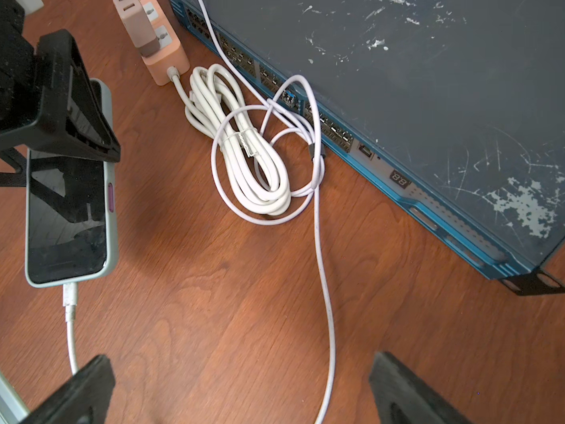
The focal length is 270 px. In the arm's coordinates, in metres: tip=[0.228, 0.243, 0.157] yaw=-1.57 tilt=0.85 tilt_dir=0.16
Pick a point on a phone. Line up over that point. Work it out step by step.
Phone: pixel (71, 236)
Going straight down, the gripper lands at: (279, 350)
Gap right in the picture ≈ -0.144 m
Gap up in the picture ≈ 0.073 m
Picture right, in the arm's axes = (cos(yaw), sin(yaw)) = (cos(-1.57), sin(-1.57)) = (0.001, -1.000)
Picture up, in the arm's axes = (-sin(yaw), cos(yaw)) = (1.000, 0.001)
Move = gap right × picture right + gap up × picture up = -0.144 × (0.001, -1.000) + 0.073 × (1.000, 0.001) = (0.073, 0.144) m
Target = tip + move = (0.228, 0.243) + (0.073, 0.144) = (0.301, 0.387) m
Distance to move = √(0.073² + 0.144²) = 0.161 m
Already lined up (within 0.02 m)? 0.161 ≥ 0.02, so no
